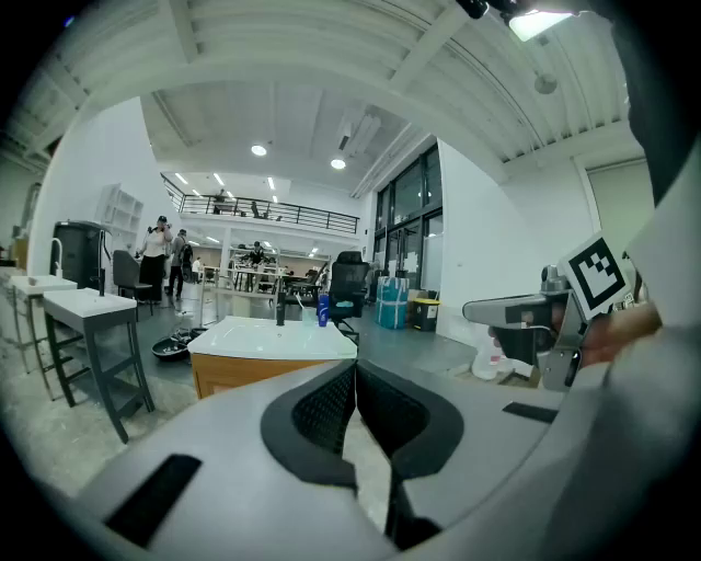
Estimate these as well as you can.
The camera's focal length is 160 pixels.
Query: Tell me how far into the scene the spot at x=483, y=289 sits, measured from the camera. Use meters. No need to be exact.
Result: ~2.05 meters
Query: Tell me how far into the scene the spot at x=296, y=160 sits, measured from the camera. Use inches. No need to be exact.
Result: ~204 inches
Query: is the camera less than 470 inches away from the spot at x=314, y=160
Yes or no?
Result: yes
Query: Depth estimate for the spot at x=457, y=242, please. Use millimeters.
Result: ~2534 millimeters
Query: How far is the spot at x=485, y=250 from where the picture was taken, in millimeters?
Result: ~2047 millimeters
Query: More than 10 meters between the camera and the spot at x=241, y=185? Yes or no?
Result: no
